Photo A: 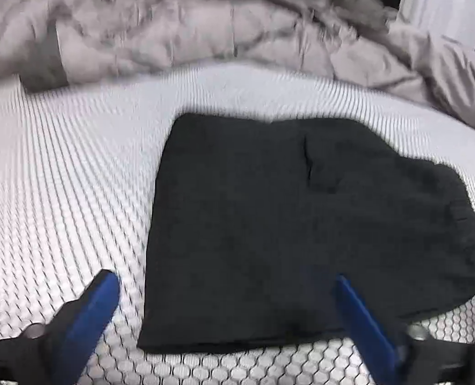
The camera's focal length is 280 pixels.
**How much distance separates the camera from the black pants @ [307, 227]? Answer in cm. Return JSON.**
{"value_cm": 24.8}

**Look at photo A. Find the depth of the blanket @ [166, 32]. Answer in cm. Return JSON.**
{"value_cm": 60.2}

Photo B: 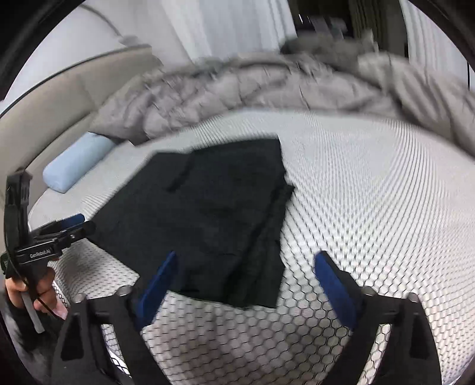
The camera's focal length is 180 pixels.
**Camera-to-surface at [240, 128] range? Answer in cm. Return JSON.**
{"value_cm": 48.3}

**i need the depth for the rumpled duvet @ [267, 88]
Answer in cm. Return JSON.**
{"value_cm": 56.5}

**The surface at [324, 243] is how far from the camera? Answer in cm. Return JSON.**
{"value_cm": 18.4}

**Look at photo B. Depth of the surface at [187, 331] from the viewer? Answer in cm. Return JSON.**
{"value_cm": 14.3}

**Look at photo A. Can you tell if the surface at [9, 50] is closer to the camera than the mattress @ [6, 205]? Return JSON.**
{"value": false}

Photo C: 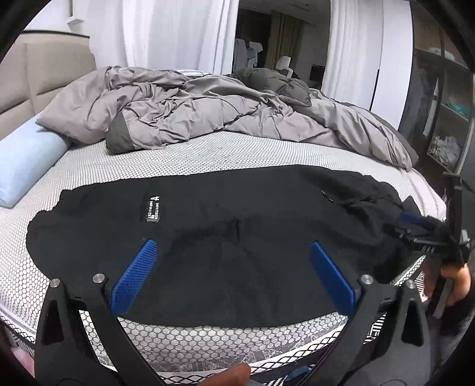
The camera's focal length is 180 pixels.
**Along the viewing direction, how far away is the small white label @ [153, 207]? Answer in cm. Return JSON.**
{"value_cm": 35.7}

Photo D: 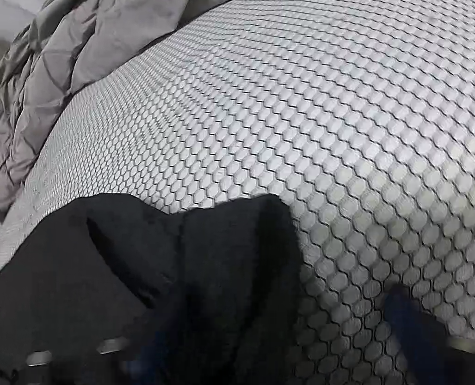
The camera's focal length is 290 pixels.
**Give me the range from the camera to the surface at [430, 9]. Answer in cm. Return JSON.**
{"value_cm": 14.5}

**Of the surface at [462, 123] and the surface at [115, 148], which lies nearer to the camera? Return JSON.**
{"value": "surface at [462, 123]"}

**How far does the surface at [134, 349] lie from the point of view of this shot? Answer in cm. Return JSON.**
{"value_cm": 7.3}

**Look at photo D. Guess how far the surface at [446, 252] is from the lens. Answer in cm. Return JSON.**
{"value_cm": 9.4}

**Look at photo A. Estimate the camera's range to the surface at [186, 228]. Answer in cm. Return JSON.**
{"value_cm": 23.8}

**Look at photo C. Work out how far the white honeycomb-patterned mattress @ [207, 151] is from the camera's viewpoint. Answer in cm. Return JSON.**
{"value_cm": 64.6}

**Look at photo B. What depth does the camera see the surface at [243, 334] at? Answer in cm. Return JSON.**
{"value_cm": 13.6}

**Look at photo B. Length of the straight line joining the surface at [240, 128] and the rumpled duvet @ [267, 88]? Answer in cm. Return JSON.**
{"value_cm": 23.8}

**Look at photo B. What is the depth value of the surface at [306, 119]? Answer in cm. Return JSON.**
{"value_cm": 43.7}

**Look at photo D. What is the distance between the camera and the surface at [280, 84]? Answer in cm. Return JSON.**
{"value_cm": 18.6}

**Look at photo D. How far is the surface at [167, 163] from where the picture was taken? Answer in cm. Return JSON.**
{"value_cm": 21.5}

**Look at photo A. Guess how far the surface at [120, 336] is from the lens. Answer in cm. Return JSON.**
{"value_cm": 18.0}

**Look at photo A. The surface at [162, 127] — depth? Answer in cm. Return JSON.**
{"value_cm": 42.5}

